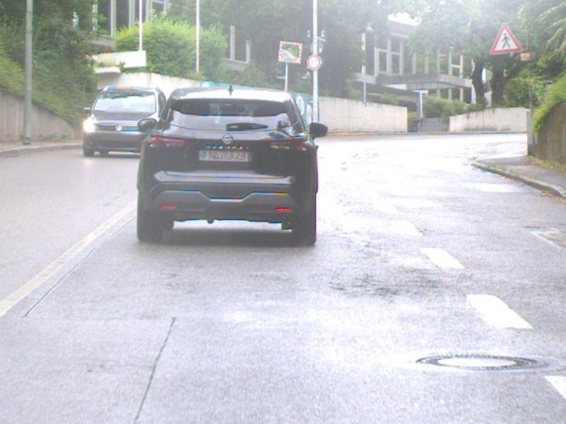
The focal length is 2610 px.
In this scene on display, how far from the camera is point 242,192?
2542 centimetres

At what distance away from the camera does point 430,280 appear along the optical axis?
22.1 m

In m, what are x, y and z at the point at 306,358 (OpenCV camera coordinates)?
(0.14, 0.86, 15.53)

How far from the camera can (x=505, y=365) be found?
15.5m

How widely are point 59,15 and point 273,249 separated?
176 feet

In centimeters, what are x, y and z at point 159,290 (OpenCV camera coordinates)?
(-97, 62, 2060)

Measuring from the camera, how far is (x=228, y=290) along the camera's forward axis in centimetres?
2072

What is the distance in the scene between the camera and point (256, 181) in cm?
2535

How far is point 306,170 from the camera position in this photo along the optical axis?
83.4 ft

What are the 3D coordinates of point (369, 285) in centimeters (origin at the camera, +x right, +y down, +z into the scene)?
(72, 62, 2188)

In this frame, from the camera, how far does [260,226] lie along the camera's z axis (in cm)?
2549

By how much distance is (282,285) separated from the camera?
70.7ft

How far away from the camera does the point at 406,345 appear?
16440mm
